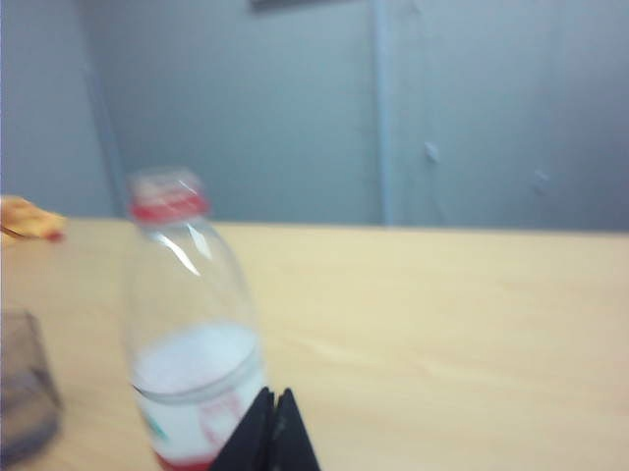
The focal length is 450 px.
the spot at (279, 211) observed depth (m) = 2.20
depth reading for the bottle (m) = 0.22
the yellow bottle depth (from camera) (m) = Not in this picture
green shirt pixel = Not in this picture
